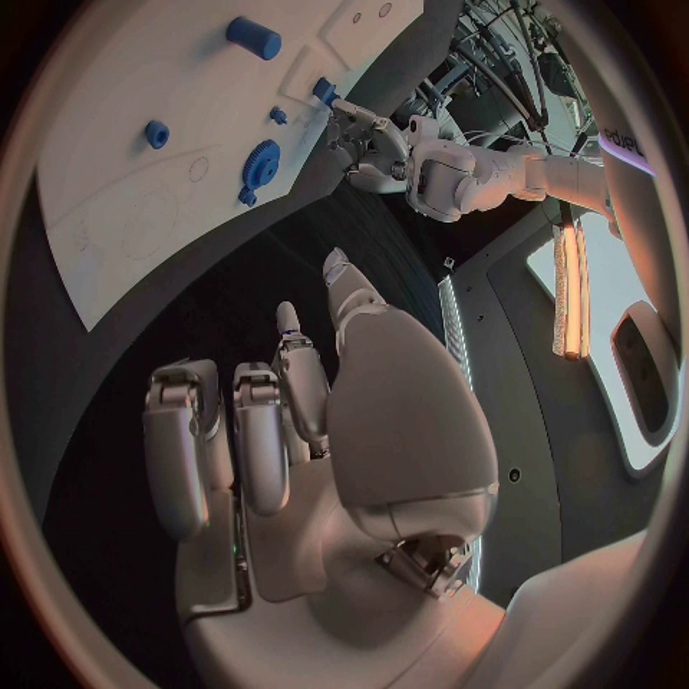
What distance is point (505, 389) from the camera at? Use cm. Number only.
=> 142.5
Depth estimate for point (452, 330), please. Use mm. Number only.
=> 2306
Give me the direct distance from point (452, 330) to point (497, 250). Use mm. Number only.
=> 1319
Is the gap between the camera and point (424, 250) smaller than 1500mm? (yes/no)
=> No
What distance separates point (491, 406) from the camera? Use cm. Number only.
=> 147.5
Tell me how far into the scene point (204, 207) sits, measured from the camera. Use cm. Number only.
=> 17.5
